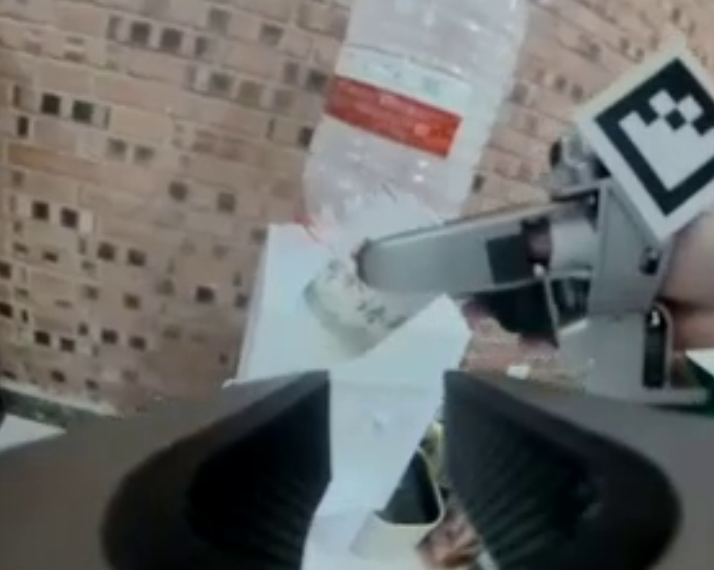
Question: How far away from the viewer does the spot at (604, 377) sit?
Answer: Depth: 16.7 centimetres.

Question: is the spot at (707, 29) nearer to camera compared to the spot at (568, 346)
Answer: no

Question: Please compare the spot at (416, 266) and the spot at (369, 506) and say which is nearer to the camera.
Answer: The spot at (416, 266) is closer.

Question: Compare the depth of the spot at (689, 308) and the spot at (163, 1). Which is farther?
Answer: The more distant is the spot at (163, 1).

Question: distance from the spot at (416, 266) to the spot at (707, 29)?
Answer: That's roughly 147.2 centimetres.

